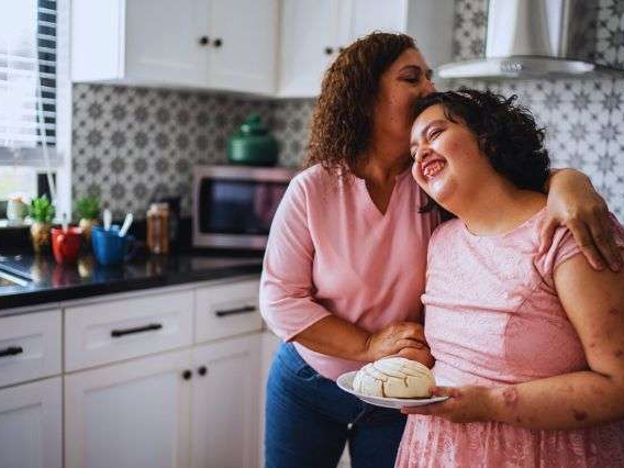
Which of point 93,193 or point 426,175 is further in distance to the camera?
point 93,193

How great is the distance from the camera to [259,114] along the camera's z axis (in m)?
3.29

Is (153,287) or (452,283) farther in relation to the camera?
(153,287)

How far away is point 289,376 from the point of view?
149 cm

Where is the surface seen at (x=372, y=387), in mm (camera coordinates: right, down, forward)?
(99, 248, 1090)

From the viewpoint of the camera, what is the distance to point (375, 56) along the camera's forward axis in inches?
52.1

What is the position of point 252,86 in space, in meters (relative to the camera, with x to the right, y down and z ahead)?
(-0.25, -0.62, 2.82)

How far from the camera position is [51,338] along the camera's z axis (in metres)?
1.92

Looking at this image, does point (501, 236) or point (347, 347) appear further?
point (347, 347)

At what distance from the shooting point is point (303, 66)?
2809 millimetres

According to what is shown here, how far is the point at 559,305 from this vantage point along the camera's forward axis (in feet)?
3.21

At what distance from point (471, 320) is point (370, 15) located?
5.78 feet

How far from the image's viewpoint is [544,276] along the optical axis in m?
0.98

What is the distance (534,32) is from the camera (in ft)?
6.82

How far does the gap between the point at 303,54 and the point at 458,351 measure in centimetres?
196

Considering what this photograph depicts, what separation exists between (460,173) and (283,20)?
199 centimetres

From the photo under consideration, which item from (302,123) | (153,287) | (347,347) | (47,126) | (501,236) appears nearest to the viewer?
(501,236)

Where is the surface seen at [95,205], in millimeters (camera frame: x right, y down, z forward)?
(-819, -106, 2560)

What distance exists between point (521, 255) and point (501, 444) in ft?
0.98

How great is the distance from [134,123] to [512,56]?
156cm

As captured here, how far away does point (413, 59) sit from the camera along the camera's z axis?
1330 mm

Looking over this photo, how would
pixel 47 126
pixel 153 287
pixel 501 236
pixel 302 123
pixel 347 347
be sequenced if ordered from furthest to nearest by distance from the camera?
pixel 302 123 > pixel 47 126 > pixel 153 287 > pixel 347 347 > pixel 501 236

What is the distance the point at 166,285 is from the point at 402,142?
112 cm
